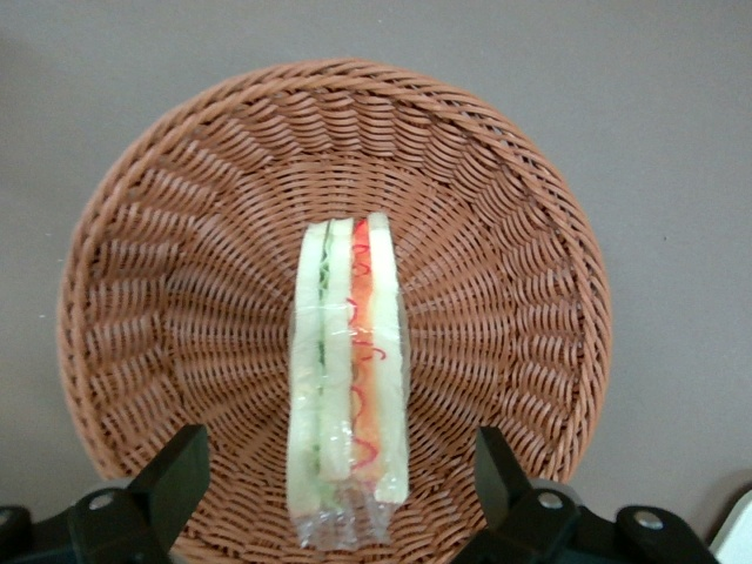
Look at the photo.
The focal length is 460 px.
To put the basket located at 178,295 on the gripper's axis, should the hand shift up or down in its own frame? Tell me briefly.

It's up in the gripper's frame.

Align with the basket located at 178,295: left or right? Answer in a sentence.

From the hand's current position, the basket located at 178,295 is to the left.

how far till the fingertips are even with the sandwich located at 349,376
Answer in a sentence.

The remaining forward travel before the fingers are even with the sandwich located at 349,376 is 3.3 cm.

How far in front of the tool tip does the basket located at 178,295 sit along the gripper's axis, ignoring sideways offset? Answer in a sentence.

The fingertips would come level with the basket located at 178,295 after a forward move of 12.4 cm.

